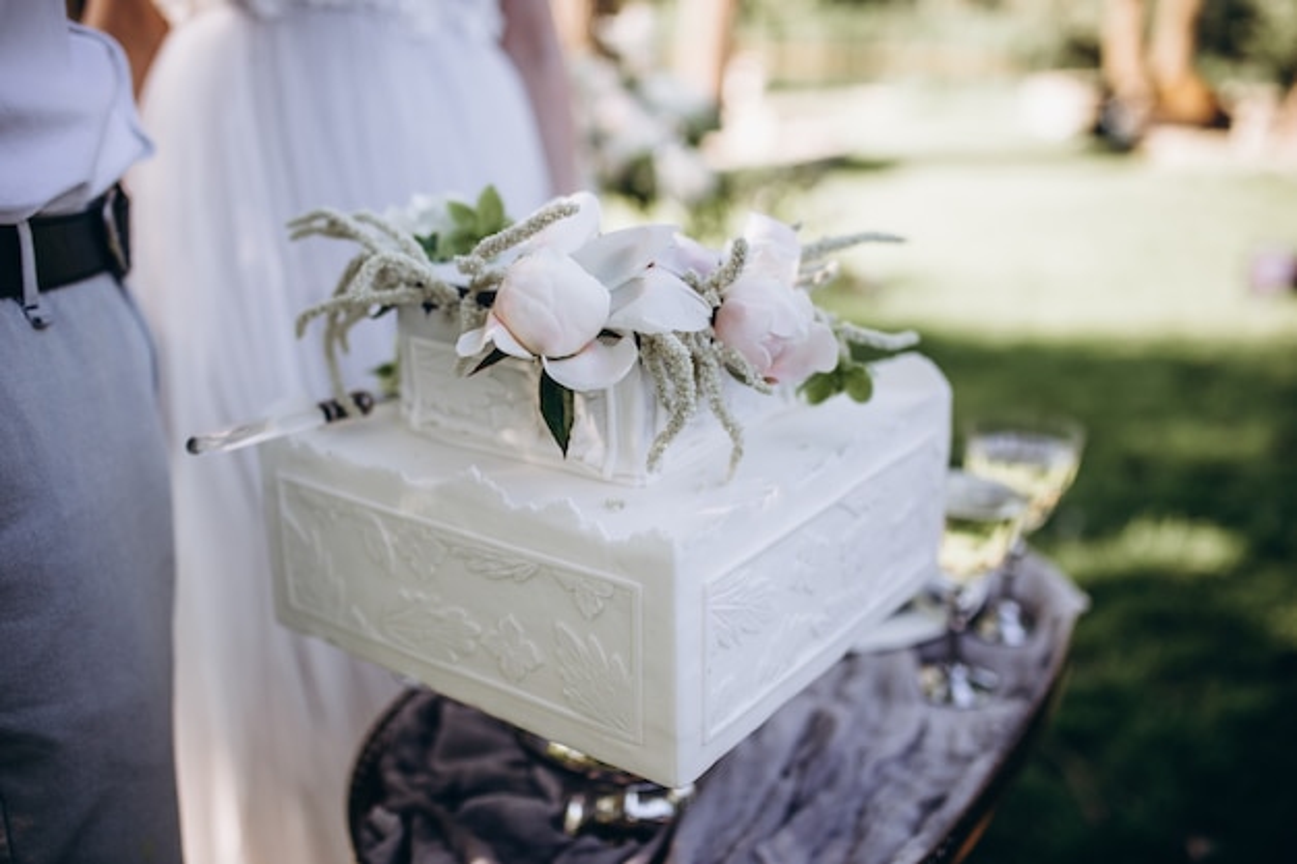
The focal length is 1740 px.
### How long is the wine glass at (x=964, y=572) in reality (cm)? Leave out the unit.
17.2

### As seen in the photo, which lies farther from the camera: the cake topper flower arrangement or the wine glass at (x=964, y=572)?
wine glass

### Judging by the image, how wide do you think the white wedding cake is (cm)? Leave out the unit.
31.3

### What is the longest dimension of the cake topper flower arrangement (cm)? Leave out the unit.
36.2

